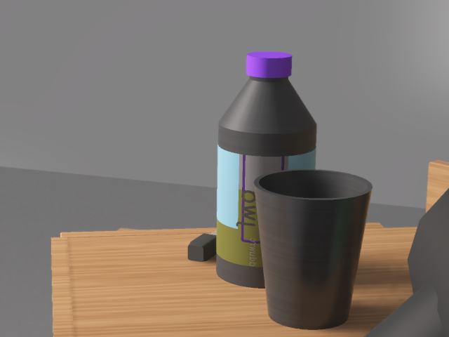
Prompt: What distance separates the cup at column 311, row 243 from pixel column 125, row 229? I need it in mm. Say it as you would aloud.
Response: Eight hundred sixty-five millimetres

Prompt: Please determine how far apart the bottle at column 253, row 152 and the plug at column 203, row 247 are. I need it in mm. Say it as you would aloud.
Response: One hundred millimetres

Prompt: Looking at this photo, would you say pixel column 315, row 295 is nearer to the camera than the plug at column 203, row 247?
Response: Yes

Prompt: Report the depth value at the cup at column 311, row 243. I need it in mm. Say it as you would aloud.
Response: Six hundred sixty-seven millimetres

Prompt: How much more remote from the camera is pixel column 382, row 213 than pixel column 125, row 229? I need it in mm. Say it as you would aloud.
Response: Three thousand eight hundred sixty-two millimetres

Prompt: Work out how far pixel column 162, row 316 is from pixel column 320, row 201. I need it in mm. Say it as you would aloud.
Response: One hundred twenty-nine millimetres

